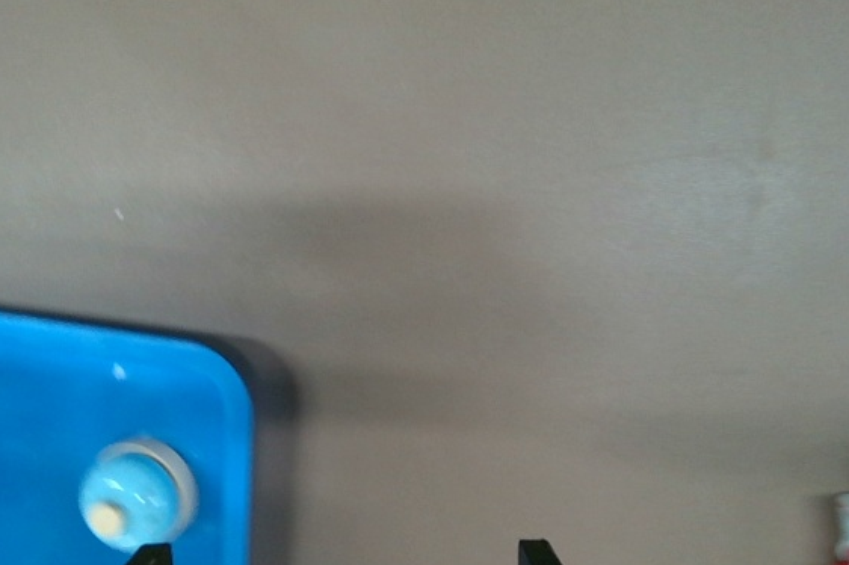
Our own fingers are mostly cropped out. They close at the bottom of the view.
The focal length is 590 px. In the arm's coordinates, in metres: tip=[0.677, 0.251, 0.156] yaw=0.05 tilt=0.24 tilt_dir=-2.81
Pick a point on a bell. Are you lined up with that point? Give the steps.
Bell: at (136, 496)
Where the gripper would land: (428, 396)
Gap right in the image: about -0.158 m
Gap up in the image: about -0.055 m
Image right, in the arm's axes = (cos(yaw), sin(yaw)) = (cos(0.05), sin(0.05)) = (0.999, 0.050)
Image up, in the arm's axes = (-sin(yaw), cos(yaw)) = (-0.050, 0.999)
Move = gap right * image right + gap up * image up = -0.158 * (0.999, 0.050) + (-0.055) * (-0.050, 0.999) = (-0.155, -0.063) m
Goal = tip + move = (0.677, 0.251) + (-0.155, -0.063) = (0.522, 0.188) m
Length of the move = sqrt((-0.155)^2 + (-0.063)^2) = 0.167 m
Lined up (within 0.02 m)? 0.167 >= 0.02, so no
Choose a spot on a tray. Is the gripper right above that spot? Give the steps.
Tray: at (2, 428)
Where the gripper would land: (428, 396)
Gap right in the image: about -0.277 m
Gap up in the image: about -0.034 m
Image right, in the arm's axes = (cos(yaw), sin(yaw)) = (cos(0.05), sin(0.05)) = (0.999, 0.050)
Image up, in the arm's axes = (-sin(yaw), cos(yaw)) = (-0.050, 0.999)
Move = gap right * image right + gap up * image up = -0.277 * (0.999, 0.050) + (-0.034) * (-0.050, 0.999) = (-0.275, -0.048) m
Goal = tip + move = (0.677, 0.251) + (-0.275, -0.048) = (0.402, 0.203) m
Length of the move = sqrt((-0.275)^2 + (-0.048)^2) = 0.279 m
Lined up (within 0.02 m)? 0.279 >= 0.02, so no
